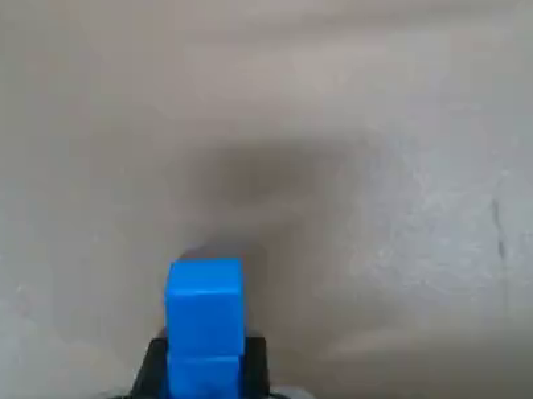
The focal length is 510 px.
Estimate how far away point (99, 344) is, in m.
0.16
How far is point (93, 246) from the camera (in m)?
0.15
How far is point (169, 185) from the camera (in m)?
0.14
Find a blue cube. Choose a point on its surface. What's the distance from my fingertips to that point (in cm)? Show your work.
Where the fingertips would meet: at (211, 359), depth ≈ 15.6 cm
Blue cube: at (204, 291), depth ≈ 12.9 cm
Ahead = object depth - fingertip depth = 12.9 - 15.6 = -2.7 cm
Right of the fingertips ≈ 0.0 cm
Down from the fingertips ≈ -2.7 cm
Total distance = √(ahead² + right² + down²) = √((-2.7)² + 0.0² + (-2.7)²) = 3.8 cm
